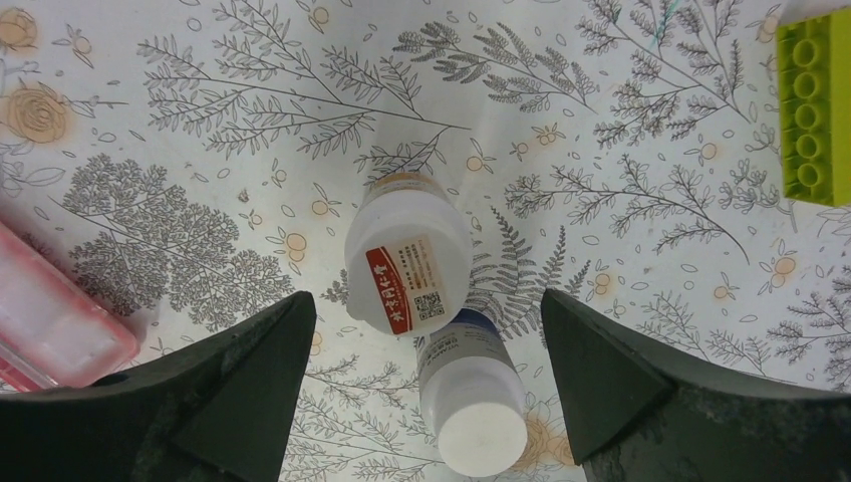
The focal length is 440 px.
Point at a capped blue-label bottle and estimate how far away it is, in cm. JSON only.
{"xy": [472, 402], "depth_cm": 18.0}
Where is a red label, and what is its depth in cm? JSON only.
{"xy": [409, 266], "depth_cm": 13.7}
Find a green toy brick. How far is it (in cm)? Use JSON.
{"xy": [813, 105], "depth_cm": 22.3}
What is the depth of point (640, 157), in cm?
24.4
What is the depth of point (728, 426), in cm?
5.6
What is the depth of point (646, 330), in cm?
27.4
